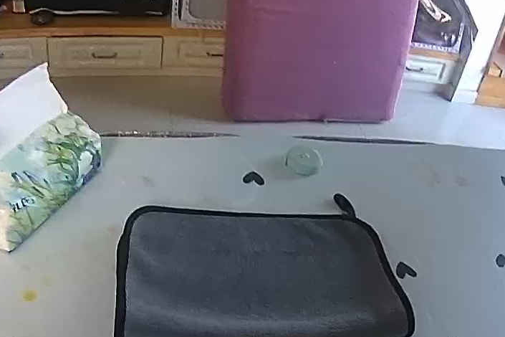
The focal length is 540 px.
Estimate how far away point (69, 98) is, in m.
2.050
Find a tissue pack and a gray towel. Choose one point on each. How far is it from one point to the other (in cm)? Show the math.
Tissue pack: at (25, 170), depth: about 54.2 cm
Gray towel: at (204, 280), depth: about 53.6 cm
Gap across the image: about 21.9 cm
Depth gap = 54.2 - 53.6 = 0.6 cm
Distance = sqrt(gap across the image^2 + depth gap^2) = sqrt(21.9^2 + 0.6^2) = 21.9 cm
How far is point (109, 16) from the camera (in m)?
2.103
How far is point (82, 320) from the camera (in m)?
0.502
